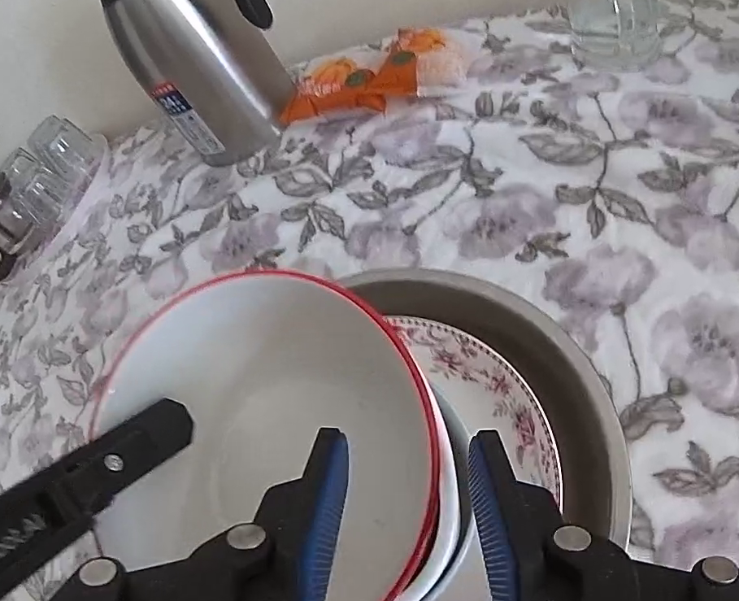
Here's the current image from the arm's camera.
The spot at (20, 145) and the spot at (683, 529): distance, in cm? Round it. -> 103 centimeters
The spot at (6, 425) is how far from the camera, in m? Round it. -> 0.46 meters
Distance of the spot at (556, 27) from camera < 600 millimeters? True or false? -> True
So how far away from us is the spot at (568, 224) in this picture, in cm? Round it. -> 31 centimeters
